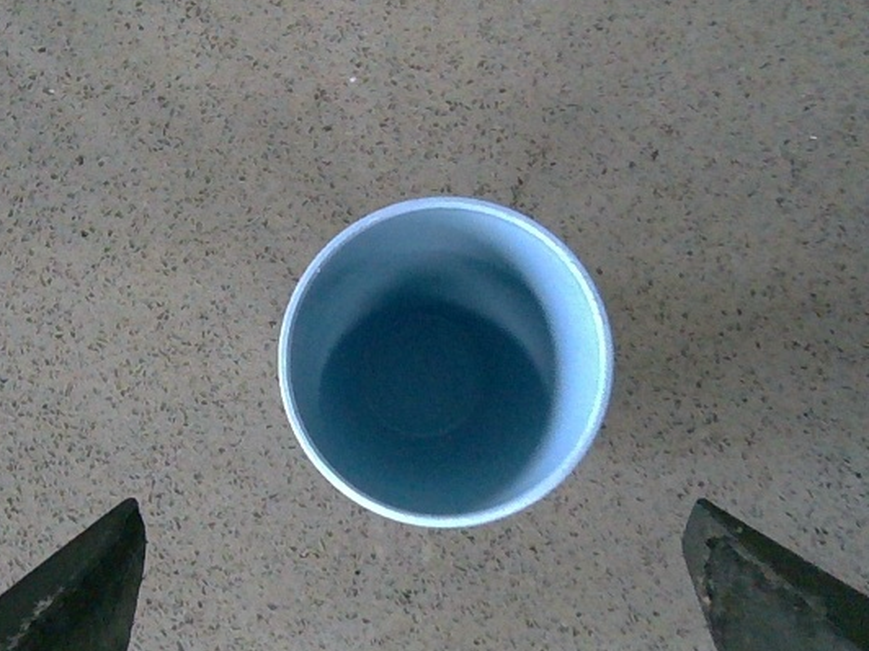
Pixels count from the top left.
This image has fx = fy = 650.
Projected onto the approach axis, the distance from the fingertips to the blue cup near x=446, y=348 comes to 5.9in.
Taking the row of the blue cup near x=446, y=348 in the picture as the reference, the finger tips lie below it.
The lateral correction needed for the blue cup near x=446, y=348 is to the right.
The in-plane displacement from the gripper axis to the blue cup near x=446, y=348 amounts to 1.2in right and 1.8in down.
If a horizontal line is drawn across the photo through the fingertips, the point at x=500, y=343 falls above it.
